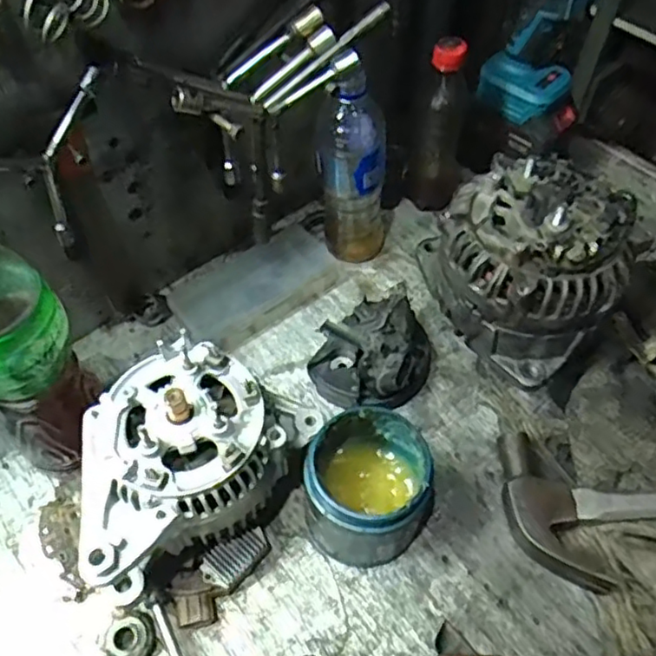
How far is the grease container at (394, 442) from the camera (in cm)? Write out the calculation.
Opposite edges: (368, 405), (368, 567)
Actual span ≈ 12.3 cm
Span in pixels = 567 − 405 = 162 px
Focal length ≈ 640 px
Distance = focal length × actual span / span in pixels = 640 × 12.3 / 162 = 48.6 cm
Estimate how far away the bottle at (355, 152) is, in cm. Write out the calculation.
Opposite edges: (359, 65), (357, 263)
Actual span ≈ 19.1 cm
Span in pixels = √((359 − 357)² + (263 − 65)²) = 198 px
Distance = focal length × actual span / span in pixels = 640 × 19.1 / 198 = 61.7 cm
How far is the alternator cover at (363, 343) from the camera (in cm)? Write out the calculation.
Opposite edges: (308, 362), (431, 361)
Actual span ≈ 11.4 cm
Span in pixels = √((431 − 308)² + (362 − 361)²) = 123 px
Distance = focal length × actual span / span in pixels = 640 × 11.4 / 123 = 59.3 cm
